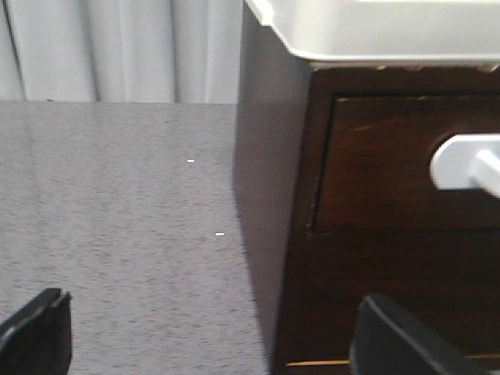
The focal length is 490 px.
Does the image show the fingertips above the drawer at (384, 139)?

No

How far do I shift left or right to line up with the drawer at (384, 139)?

Right 8.6 centimeters

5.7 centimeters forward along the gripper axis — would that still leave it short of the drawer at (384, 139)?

Yes

